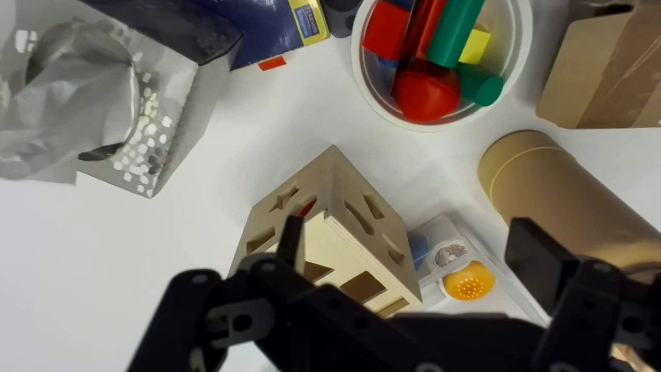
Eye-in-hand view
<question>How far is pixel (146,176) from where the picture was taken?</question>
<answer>26.1 cm.</answer>
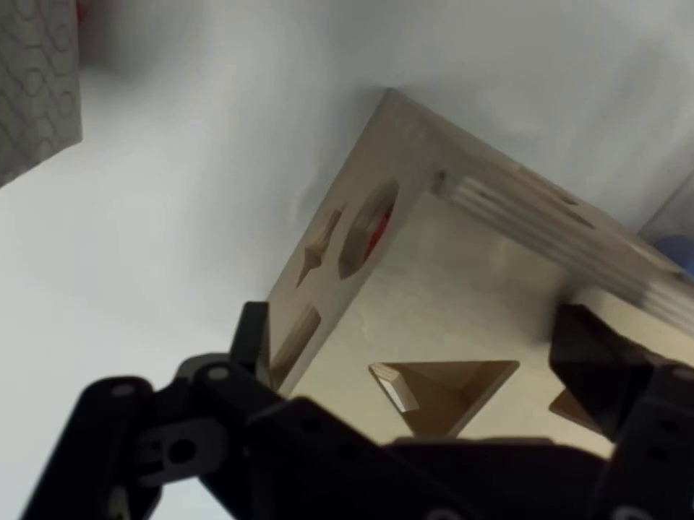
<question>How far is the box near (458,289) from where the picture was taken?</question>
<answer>16.7 cm.</answer>
